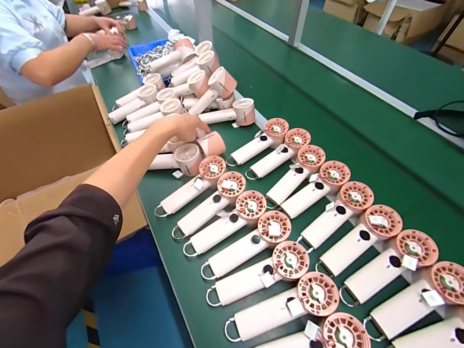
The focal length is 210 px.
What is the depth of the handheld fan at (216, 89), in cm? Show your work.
Edge pixels: (225, 69), (196, 115)
Real size: about 16.9 cm
Size in the image = sqrt((225 - 196)^2 + (115 - 69)^2) = 54 px
Distance from the camera = focal length * real size / size in the image = 210 * 16.9 / 54 = 65.7 cm
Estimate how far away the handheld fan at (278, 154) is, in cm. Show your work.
Edge pixels: (247, 178), (306, 130)
Real size: about 19.9 cm
Size in the image = sqrt((306 - 247)^2 + (178 - 130)^2) = 76 px
Distance from the camera = focal length * real size / size in the image = 210 * 19.9 / 76 = 55.0 cm
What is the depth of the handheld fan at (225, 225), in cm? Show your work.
Edge pixels: (189, 257), (262, 194)
Real size: about 20.3 cm
Size in the image = sqrt((262 - 189)^2 + (257 - 194)^2) = 96 px
Distance from the camera = focal length * real size / size in the image = 210 * 20.3 / 96 = 44.4 cm
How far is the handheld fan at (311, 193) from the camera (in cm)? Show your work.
Edge pixels: (289, 217), (345, 164)
Real size: about 17.9 cm
Size in the image = sqrt((345 - 289)^2 + (217 - 164)^2) = 77 px
Distance from the camera = focal length * real size / size in the image = 210 * 17.9 / 77 = 48.8 cm
